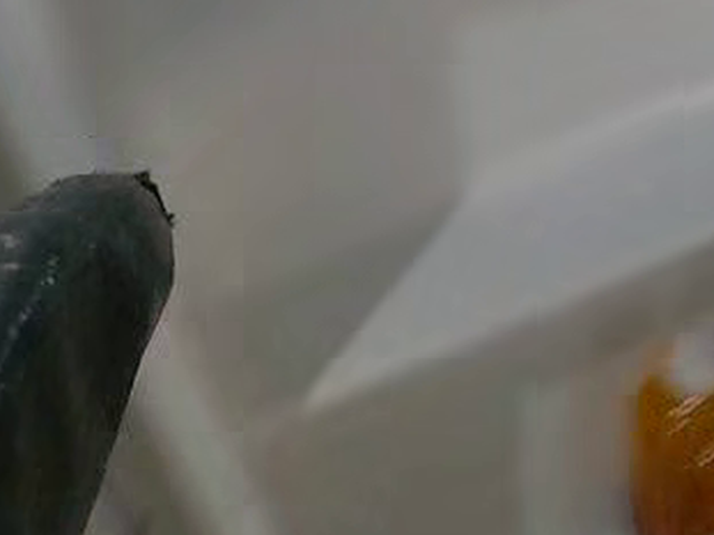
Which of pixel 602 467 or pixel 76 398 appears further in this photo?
pixel 602 467

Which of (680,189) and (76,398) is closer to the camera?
(76,398)

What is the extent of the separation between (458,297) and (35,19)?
213mm

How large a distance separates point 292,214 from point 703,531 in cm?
35.3

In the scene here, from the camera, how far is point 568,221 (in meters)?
0.378

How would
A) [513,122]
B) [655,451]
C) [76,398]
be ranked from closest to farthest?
[76,398], [513,122], [655,451]

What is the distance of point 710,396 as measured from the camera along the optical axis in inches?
19.69

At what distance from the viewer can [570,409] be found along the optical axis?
1.588 feet

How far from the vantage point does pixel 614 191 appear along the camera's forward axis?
383 millimetres

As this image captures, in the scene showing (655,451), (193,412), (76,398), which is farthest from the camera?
(655,451)

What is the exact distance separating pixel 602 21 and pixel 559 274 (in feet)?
0.332

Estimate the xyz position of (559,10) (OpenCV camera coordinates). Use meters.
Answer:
(0.076, -0.096, 0.338)

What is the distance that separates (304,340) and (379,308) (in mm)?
32

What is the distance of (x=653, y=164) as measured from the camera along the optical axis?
0.387 metres

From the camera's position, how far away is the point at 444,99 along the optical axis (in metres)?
0.340

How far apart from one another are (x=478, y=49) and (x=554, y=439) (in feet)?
0.788

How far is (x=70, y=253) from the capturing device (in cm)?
7.8

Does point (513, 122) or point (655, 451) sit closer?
point (513, 122)

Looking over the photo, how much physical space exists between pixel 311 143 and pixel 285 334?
7.4cm

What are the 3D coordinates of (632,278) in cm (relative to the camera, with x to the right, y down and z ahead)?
(11.2, 0.5, 37.3)

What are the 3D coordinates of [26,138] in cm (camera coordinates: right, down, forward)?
(-7.3, -2.8, 20.5)

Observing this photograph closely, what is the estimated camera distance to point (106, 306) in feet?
0.284

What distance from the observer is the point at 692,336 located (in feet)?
1.567
